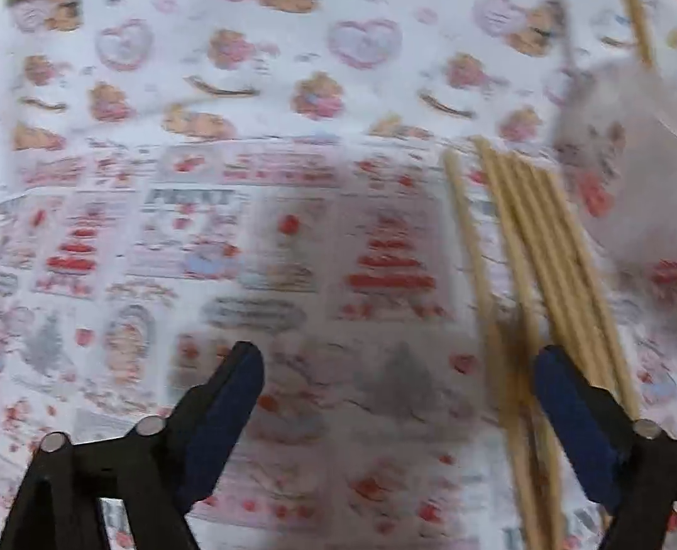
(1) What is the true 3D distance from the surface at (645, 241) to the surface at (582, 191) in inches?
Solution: Approximately 2 in.
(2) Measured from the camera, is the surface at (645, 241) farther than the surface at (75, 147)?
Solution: no
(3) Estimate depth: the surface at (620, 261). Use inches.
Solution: The camera is 7 in from the surface at (620, 261).
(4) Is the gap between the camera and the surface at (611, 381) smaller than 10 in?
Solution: yes
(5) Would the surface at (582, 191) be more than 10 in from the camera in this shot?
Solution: no
